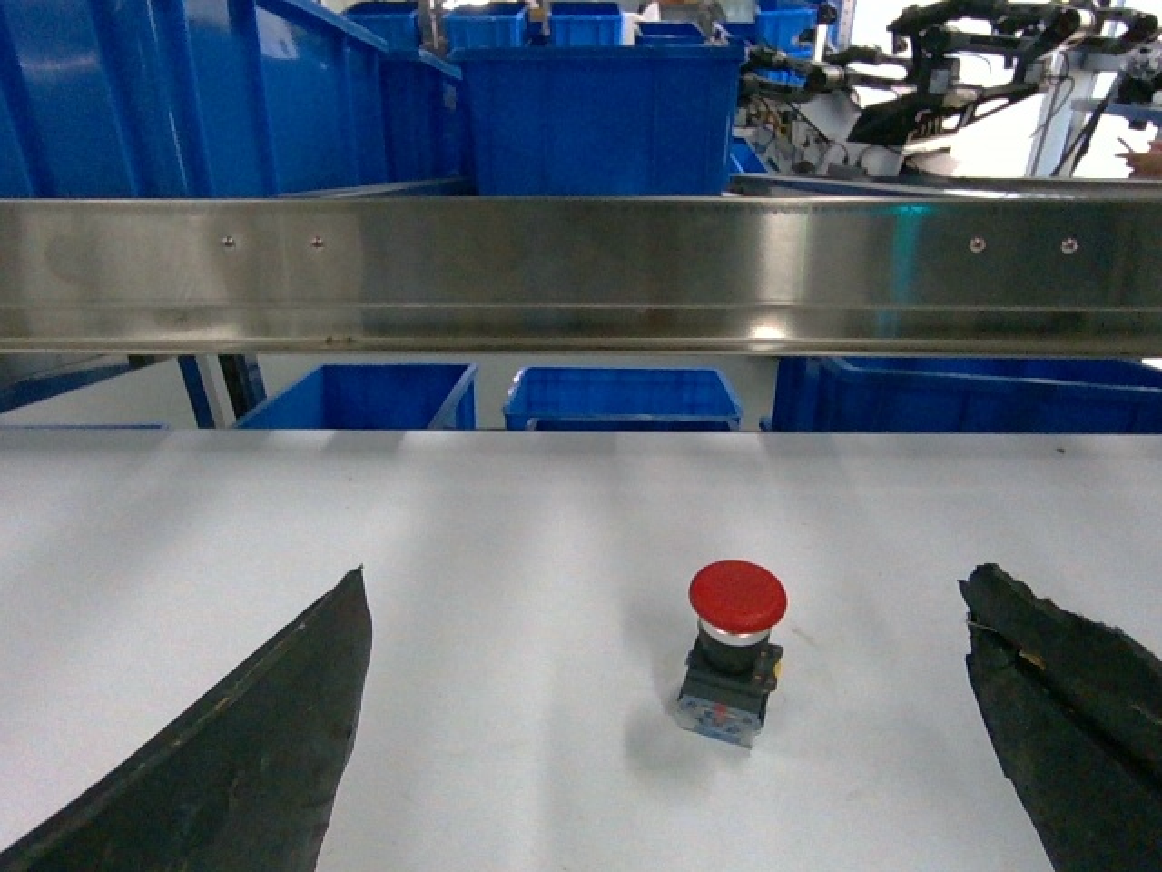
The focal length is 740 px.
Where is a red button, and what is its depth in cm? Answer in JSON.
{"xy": [736, 594], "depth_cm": 28.6}
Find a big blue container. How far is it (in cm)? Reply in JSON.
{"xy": [825, 395], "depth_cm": 83.0}
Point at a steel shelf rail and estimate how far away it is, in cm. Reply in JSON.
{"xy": [531, 271], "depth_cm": 44.9}
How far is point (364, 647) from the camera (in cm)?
10.3
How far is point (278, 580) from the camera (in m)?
0.40
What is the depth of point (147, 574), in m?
0.41
